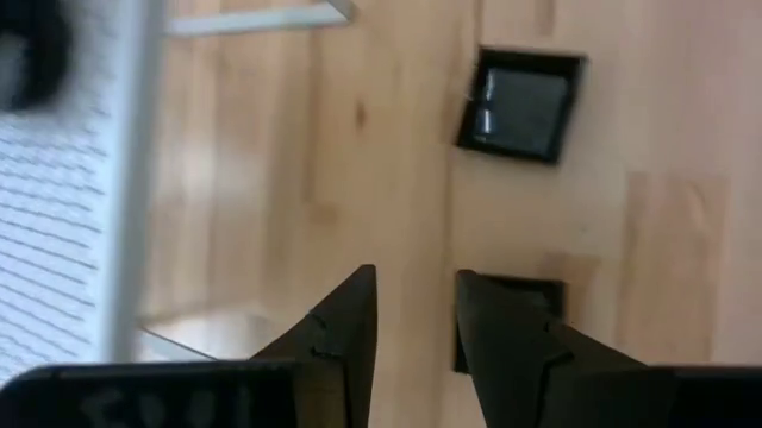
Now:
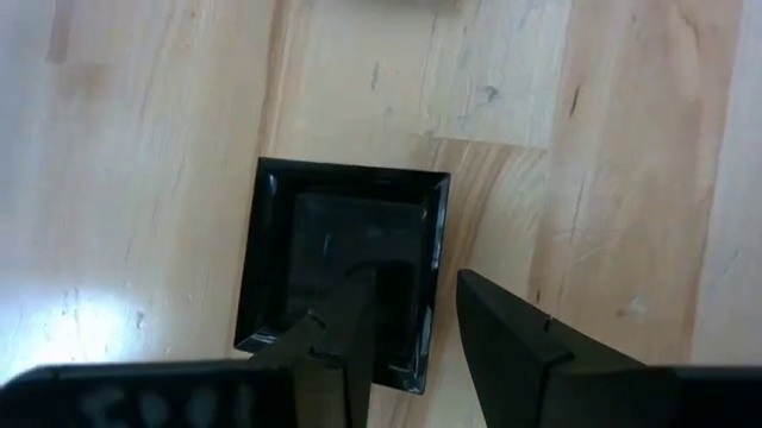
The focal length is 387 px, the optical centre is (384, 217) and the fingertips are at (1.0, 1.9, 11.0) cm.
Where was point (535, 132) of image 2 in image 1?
[611, 250]
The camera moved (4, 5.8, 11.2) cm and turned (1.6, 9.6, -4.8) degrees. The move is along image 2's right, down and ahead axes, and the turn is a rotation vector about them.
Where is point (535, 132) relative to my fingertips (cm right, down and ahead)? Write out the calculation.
Same point in image 1: (611, 250)
Lens distortion: small
Without the rotation = (611, 250) rotated by (-1.6, -9.6, 4.8) degrees = (528, 273)
Parallax in y = 273 - 132 = 141 px
Pixels from centre = 273 - 217 = 56 px
Depth = (focal length * move down - pixels from centre * move ahead) / parallax = (387 * 5.8 - 56 * 11.2) / 141 = (2244.6 - 627.2) / 141 = 1617.4 / 141 = 11.5 cm
Right of the camera = (x - centre x) * depth / focal length = (535 - 384) * 11.5 / 387 = 4.5 cm
Down from the camera = (y - centre y) * depth / focal length = (132 - 217) * 11.5 / 387 = -2.5 cm
From the fingertips = (right, down, depth) - fingertips = (4.5, -2.5, 11.5) - (1.0, 1.9, 11.0) = (3.5, -4.4, 0.5) cm
Between the fingers? no
